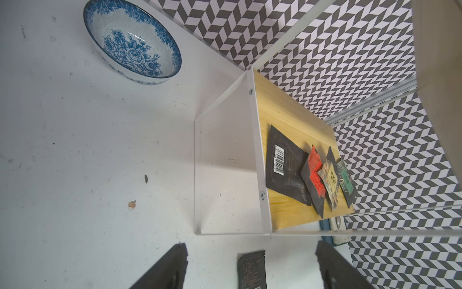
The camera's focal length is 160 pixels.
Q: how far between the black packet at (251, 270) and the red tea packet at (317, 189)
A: It comes to 21.6cm.
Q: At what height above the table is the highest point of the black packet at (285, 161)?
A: Its top is 17.3cm up.
